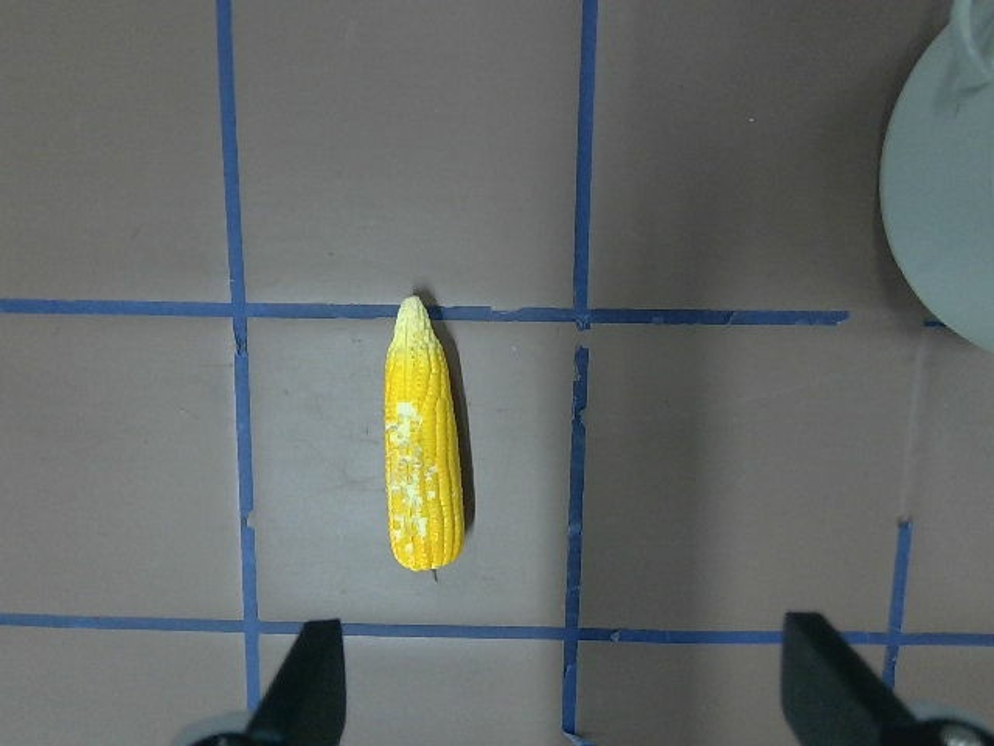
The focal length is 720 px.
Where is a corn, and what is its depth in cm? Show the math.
Location: (420, 412)
Edges: (411, 297), (429, 568)
Size in pixels = sqrt((429 - 411)^2 + (568 - 297)^2) = 272 px
Actual size: about 18.2 cm
Distance = focal length * actual size / size in pixels = 720 * 18.2 / 272 = 48.2 cm
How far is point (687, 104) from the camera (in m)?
0.47
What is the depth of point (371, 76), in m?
0.47
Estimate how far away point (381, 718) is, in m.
0.55
